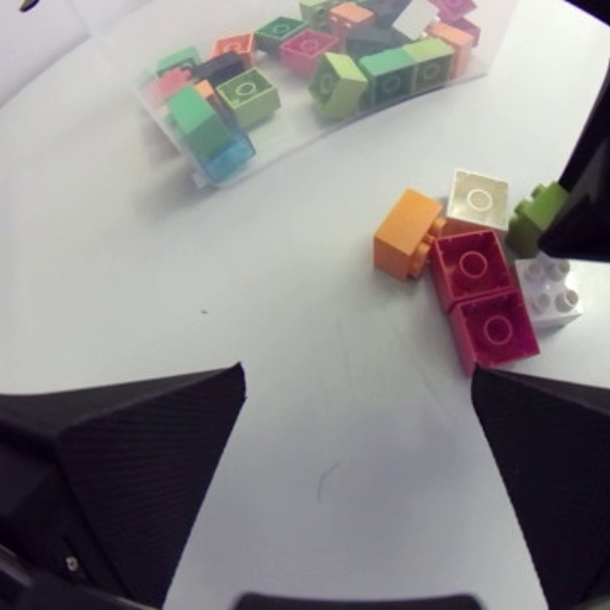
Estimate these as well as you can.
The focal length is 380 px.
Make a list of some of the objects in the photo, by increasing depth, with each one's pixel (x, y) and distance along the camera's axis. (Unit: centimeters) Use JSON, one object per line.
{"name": "green toy brick", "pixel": [187, 58], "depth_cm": 13.1}
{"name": "orange toy brick", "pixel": [243, 44], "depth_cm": 14.0}
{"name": "teal toy brick", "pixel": [277, 33], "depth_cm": 14.3}
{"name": "clear plastic container", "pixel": [236, 85], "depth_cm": 15.9}
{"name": "red toy brick", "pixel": [302, 53], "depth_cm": 16.1}
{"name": "red toy brick", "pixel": [495, 329], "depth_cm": 16.3}
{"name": "green toy brick", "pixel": [195, 121], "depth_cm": 16.5}
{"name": "orange toy brick", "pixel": [404, 241], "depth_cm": 16.6}
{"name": "teal toy brick", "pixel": [531, 217], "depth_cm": 16.6}
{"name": "white toy brick", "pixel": [548, 287], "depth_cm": 16.7}
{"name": "teal toy brick", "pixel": [251, 97], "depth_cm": 17.1}
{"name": "white toy brick", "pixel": [415, 17], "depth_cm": 17.3}
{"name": "red toy brick", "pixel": [468, 265], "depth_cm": 17.8}
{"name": "white toy brick", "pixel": [476, 202], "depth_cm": 18.4}
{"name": "teal toy brick", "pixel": [338, 85], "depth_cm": 19.6}
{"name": "orange toy brick", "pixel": [458, 39], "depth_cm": 20.5}
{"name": "teal toy brick", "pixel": [390, 73], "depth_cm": 20.8}
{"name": "teal toy brick", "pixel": [434, 58], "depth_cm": 21.3}

